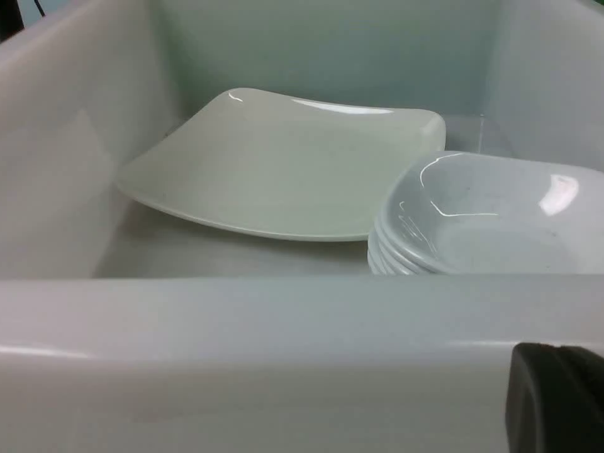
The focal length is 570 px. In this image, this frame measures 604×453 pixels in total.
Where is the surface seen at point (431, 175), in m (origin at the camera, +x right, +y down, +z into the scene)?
(0.069, -0.027, 0.298)

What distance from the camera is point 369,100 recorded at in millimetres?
600

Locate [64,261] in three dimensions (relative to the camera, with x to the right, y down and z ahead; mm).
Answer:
(-146, 22, 364)

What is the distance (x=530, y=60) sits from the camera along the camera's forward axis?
49.7 cm

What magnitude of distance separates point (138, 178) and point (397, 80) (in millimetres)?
291

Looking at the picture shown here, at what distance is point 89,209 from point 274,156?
16.5 cm

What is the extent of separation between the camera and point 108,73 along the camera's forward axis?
0.45 metres

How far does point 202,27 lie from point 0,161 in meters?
0.31

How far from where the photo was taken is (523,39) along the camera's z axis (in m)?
0.51

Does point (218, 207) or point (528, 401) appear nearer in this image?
point (528, 401)

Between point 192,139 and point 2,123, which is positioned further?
point 192,139

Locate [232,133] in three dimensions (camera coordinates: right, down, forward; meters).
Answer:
(-0.064, -0.086, 0.530)

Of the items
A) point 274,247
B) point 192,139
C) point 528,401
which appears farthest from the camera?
point 192,139

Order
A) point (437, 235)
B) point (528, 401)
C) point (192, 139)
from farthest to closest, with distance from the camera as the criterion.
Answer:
1. point (192, 139)
2. point (437, 235)
3. point (528, 401)

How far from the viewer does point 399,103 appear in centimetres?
60.0

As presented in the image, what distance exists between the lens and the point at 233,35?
570 mm

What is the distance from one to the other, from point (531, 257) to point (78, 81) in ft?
1.03

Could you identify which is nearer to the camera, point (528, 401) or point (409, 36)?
point (528, 401)

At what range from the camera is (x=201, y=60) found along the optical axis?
58.3cm

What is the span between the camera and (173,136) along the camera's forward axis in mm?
507

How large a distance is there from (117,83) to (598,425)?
1.483ft

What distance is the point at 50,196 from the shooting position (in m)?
0.35

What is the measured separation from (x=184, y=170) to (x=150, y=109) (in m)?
0.10
